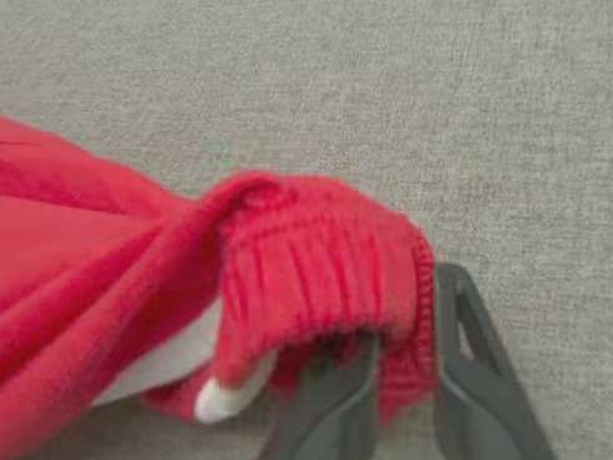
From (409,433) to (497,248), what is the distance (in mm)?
43

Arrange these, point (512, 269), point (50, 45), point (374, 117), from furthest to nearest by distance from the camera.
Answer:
point (50, 45)
point (374, 117)
point (512, 269)

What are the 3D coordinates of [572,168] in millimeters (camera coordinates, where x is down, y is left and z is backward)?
(-14, -61, -136)

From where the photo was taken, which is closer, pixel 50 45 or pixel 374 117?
pixel 374 117

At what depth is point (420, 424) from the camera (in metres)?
0.118

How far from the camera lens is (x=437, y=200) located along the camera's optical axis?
14.3 cm

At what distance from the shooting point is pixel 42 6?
269 mm

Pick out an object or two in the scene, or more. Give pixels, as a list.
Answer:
- ribbed waistband (338, 268)

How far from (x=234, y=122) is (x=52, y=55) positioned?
0.099 meters

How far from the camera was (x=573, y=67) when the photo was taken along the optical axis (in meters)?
0.152

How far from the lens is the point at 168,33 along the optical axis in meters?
0.220

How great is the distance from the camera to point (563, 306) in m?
0.120

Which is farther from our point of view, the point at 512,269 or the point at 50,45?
the point at 50,45

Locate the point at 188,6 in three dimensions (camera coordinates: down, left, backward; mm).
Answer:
(-82, 43, -228)

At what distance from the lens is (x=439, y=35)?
0.175 meters

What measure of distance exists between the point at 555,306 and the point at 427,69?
0.079m

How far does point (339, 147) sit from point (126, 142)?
0.224 feet

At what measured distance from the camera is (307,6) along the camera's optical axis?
20.4 cm
